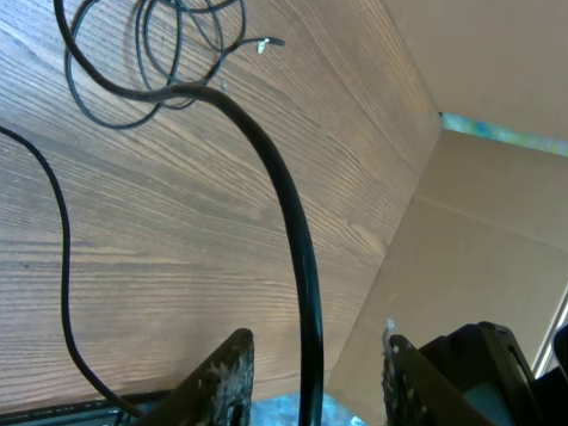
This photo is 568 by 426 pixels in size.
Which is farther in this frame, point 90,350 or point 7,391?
point 90,350

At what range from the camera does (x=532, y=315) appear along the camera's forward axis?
2.706ft

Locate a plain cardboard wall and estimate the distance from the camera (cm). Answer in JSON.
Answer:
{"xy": [502, 224], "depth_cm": 90.8}

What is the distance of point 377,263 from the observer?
3.413 ft

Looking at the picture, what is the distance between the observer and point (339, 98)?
2.241 feet

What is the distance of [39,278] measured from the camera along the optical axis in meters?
0.429

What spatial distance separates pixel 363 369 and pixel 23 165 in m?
0.905

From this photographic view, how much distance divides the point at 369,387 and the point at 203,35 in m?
0.912

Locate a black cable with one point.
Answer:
[301,238]

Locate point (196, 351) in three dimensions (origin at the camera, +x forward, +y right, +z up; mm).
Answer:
(636, -138, -221)

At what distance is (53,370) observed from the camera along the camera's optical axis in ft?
1.553

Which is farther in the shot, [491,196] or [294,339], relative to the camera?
[491,196]

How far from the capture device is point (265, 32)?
1.721 ft

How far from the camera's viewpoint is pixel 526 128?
860mm

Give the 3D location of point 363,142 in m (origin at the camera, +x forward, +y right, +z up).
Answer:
(0.786, 0.164, 0.145)

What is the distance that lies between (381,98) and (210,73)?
41.7 cm

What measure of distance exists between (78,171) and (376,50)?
552mm

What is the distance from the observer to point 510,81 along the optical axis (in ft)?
2.364

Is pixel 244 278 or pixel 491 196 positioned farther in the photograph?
pixel 491 196
